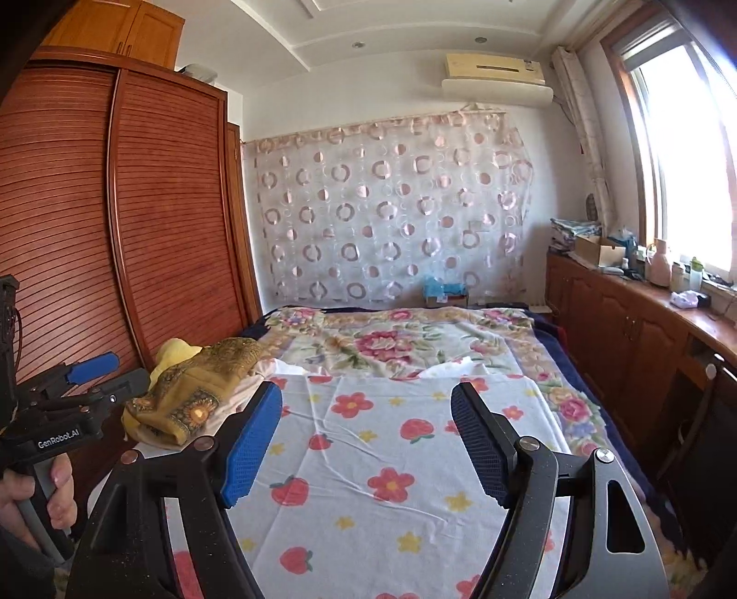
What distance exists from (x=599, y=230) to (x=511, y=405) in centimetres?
180.3

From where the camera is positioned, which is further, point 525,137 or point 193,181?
point 525,137

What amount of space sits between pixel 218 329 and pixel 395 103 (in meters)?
1.908

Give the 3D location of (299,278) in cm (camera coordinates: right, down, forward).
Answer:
(-54.1, -28.4, 224.6)

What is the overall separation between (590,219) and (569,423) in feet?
5.848

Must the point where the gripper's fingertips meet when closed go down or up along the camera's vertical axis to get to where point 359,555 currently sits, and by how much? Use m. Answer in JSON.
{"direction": "down", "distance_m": 0.175}

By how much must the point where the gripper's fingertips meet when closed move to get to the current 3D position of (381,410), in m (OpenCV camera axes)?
(0.019, 0.099, 0.258)

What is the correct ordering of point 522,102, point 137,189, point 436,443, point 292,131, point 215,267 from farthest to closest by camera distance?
point 292,131
point 522,102
point 215,267
point 137,189
point 436,443

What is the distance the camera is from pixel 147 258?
0.771 metres

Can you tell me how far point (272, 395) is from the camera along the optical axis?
0.111 metres

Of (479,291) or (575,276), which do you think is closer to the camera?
(575,276)

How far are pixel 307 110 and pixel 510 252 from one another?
1889 millimetres

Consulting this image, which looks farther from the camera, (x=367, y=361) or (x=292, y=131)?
(x=292, y=131)

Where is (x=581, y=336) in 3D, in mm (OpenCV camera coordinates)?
(1307, 135, 1374)

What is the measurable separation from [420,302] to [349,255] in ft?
2.107

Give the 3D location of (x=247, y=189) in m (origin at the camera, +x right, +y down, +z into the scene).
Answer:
(-0.985, -1.026, 2.045)

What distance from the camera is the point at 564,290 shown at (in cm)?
158.9

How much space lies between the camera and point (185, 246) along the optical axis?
96.9 centimetres

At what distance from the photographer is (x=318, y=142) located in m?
1.850

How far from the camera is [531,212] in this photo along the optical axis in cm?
175.3

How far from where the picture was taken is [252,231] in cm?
216.3

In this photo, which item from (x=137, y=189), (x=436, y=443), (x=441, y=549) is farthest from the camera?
(x=137, y=189)

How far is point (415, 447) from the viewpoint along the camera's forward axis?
1.027 ft

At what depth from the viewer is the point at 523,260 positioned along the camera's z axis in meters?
1.880

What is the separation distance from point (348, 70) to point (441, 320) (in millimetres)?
2021

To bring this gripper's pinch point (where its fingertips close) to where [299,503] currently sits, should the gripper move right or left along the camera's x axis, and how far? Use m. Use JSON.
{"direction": "left", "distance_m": 0.071}

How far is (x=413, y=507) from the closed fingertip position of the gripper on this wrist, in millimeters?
190
